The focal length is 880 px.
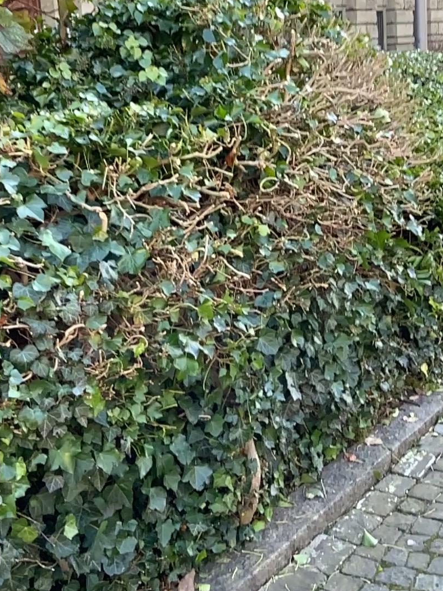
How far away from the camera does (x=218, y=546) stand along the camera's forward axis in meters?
2.83

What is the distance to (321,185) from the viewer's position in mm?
3179

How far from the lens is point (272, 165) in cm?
303

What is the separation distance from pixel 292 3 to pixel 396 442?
6.67 ft

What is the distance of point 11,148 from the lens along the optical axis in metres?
2.33

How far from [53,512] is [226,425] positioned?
66 cm

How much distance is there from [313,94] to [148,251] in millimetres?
1287

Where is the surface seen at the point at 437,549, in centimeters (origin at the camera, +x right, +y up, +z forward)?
(69, -81, 284)

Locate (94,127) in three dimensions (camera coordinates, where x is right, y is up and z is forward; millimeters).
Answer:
(-362, 477, 2494)

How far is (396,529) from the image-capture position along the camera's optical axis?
297 cm

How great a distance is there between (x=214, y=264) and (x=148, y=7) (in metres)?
1.07

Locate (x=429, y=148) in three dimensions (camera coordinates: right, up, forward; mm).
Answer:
(1027, 724, 4246)

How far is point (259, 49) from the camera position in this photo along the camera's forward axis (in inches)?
129

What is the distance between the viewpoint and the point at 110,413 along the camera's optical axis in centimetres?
243

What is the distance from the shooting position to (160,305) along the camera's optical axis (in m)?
2.49

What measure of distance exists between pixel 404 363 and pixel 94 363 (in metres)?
1.89

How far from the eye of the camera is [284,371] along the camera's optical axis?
3.09 metres
